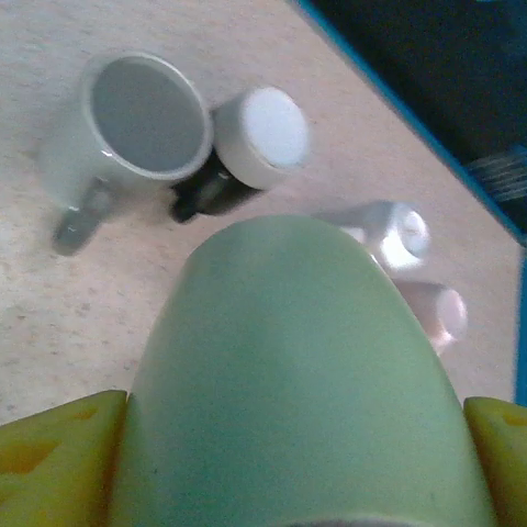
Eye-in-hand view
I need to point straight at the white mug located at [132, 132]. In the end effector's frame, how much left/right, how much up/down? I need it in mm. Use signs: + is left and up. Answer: +92, +31
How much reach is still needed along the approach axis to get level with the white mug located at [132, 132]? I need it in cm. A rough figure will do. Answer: 17
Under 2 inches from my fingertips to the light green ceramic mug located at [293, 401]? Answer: Yes
